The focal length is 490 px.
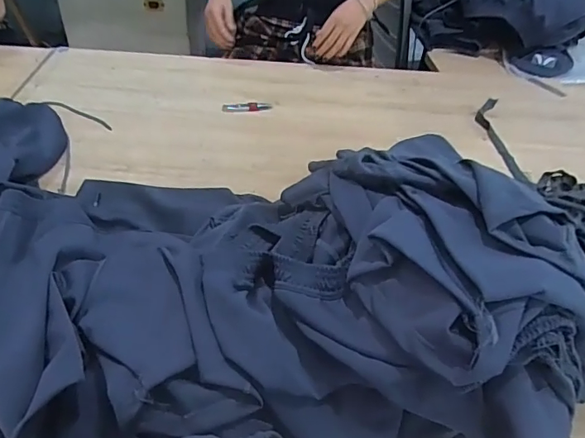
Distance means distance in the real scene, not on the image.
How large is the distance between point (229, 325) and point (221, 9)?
2.767 feet

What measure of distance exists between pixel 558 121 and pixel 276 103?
1.884ft

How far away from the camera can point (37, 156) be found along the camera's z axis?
77.8 cm

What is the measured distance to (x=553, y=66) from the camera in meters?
1.237

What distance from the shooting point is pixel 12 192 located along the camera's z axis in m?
0.622

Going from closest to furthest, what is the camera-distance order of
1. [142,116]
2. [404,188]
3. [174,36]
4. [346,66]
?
[404,188]
[142,116]
[346,66]
[174,36]

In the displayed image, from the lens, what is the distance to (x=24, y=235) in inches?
23.64

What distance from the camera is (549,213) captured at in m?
0.516

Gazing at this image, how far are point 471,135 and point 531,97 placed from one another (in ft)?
0.726

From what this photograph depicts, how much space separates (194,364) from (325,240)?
0.197 m

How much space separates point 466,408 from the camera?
0.452m

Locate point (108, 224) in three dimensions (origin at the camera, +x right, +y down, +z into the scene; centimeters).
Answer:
(-25.4, 0.7, 65.7)

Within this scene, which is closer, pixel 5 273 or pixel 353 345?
pixel 353 345

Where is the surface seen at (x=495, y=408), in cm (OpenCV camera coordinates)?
(17.6, 16.5, 43.5)

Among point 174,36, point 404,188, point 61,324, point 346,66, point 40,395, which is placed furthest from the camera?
point 174,36

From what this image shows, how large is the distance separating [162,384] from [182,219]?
296mm

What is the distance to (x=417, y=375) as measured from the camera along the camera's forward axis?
0.450 meters

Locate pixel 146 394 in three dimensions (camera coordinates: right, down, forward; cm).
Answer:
(-13.3, 16.0, 43.4)

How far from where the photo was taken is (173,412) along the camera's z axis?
44.4 cm

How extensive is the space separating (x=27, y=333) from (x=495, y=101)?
982 millimetres

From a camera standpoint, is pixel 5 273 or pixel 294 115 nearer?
pixel 5 273

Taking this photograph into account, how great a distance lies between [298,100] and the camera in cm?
101.7

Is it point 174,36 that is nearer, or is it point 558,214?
point 558,214
